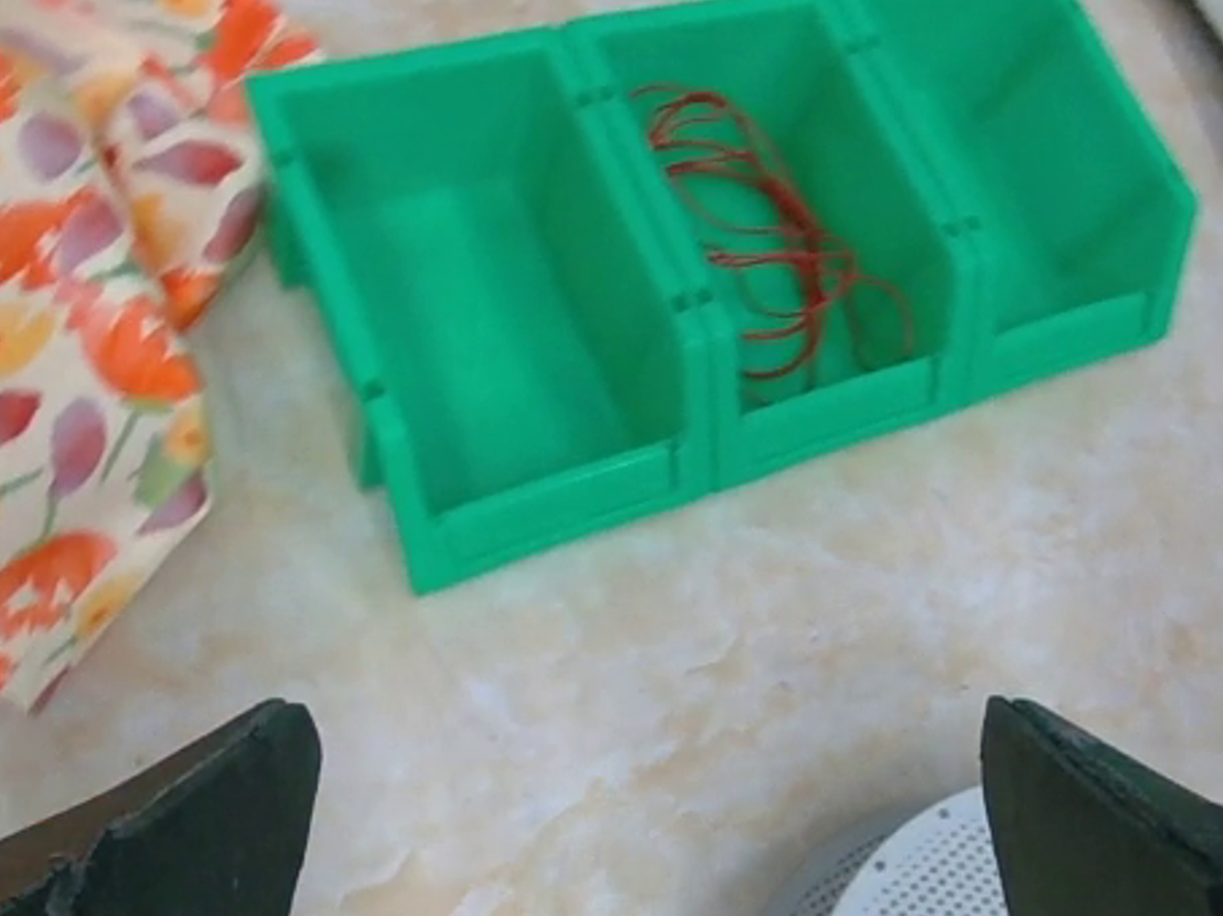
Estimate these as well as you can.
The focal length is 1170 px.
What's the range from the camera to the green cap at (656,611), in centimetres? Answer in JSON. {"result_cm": null}
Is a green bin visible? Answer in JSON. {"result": true}
